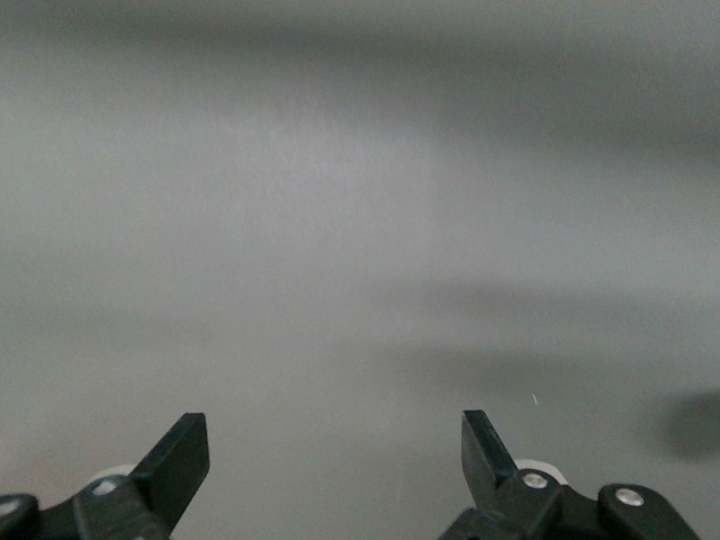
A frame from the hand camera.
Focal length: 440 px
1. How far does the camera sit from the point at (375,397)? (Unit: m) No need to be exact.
0.50 meters.
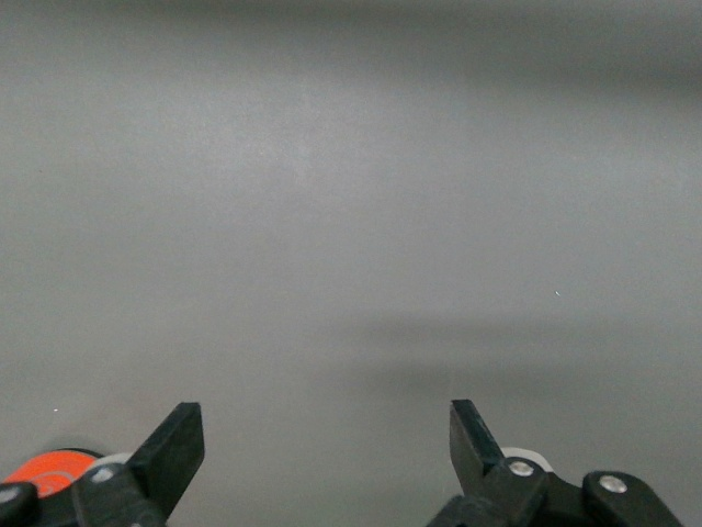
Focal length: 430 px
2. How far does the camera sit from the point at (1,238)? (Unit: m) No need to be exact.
0.58 meters.
